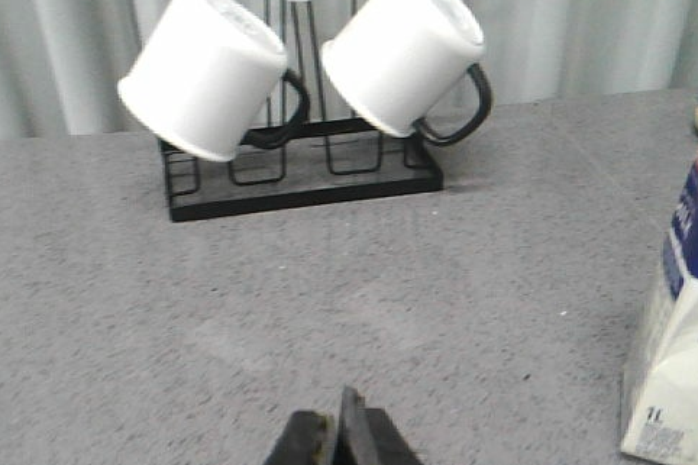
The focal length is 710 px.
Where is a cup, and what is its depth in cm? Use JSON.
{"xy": [210, 64], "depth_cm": 45.9}
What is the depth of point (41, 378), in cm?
42.0
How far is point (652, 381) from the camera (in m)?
0.334
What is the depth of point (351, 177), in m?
0.601
